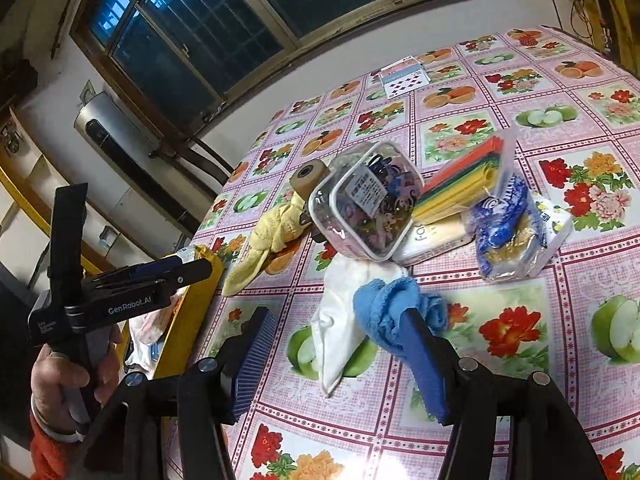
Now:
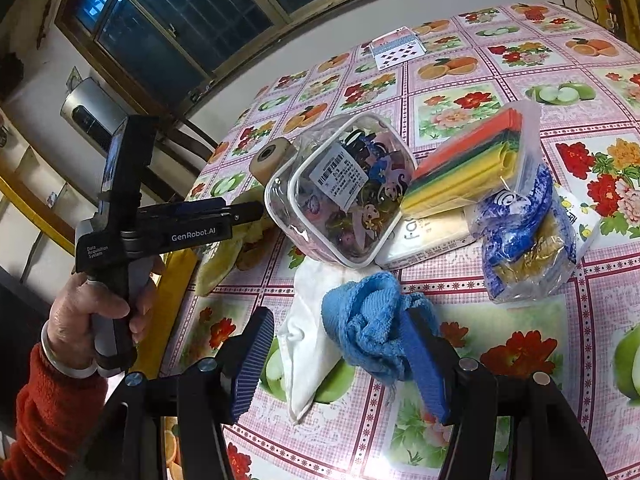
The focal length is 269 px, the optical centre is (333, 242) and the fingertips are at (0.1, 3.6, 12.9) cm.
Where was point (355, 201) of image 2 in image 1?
[378, 210]
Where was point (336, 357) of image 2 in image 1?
[362, 336]
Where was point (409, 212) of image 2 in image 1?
[418, 219]
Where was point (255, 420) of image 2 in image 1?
[287, 400]
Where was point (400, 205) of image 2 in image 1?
[411, 214]
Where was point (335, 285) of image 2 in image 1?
[363, 280]
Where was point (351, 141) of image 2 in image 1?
[373, 163]
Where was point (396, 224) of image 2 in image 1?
[409, 229]
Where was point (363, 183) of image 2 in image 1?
[383, 196]
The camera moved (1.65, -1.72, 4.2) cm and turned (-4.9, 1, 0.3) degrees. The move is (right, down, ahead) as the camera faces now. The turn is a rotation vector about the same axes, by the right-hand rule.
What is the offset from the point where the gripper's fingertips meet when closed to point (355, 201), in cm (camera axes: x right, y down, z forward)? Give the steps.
Match in image 1: (378, 210)
Lens distortion: small
Corrected for the turn = (378, 210) rotated by (4.9, -1, -0.3) degrees = (374, 186)
Parallax in x = 374 - 355 = 19 px
Pixels from centre = 374 - 333 = 41 px
Depth = (focal length * move right - pixels from centre * move ahead) / parallax = (269 * 1.65 - 41 * 4.2) / 19 = (443.85 - 172.2) / 19 = 271.65 / 19 = 14.3 cm
Right of the camera = (x - centre x) * depth / focal length = (355 - 333) * 14.3 / 269 = 1.2 cm
Down from the camera = (y - centre y) * depth / focal length = (201 - 242) * 14.3 / 269 = -2.2 cm
From the fingertips = (right, down, depth) - fingertips = (1.2, -2.2, 14.3) - (0.1, 3.6, 12.9) = (1.1, -5.8, 1.4) cm
Would closing now pinch that exact spot? no
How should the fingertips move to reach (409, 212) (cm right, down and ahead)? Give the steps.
Match in image 1: (418, 219)
Lens distortion: small
Corrected for the turn = (418, 219) rotated by (4.9, -1, -0.3) degrees = (414, 195)
Parallax in y = 195 - 212 = -17 px
Pixels from centre = 195 - 242 = -47 px
Depth = (focal length * move down - pixels from centre * move ahead) / parallax = (269 * (-1.72) - (-47) * 4.2) / (-17) = (-462.68 - (-197.4)) / (-17) = -265.28 / (-17) = 15.6 cm
Right of the camera = (x - centre x) * depth / focal length = (409 - 333) * 15.6 / 269 = 4.4 cm
Down from the camera = (y - centre y) * depth / focal length = (212 - 242) * 15.6 / 269 = -1.7 cm
From the fingertips = (right, down, depth) - fingertips = (4.4, -1.7, 15.6) - (0.1, 3.6, 12.9) = (4.3, -5.3, 2.7) cm
Would closing now pinch that exact spot? no
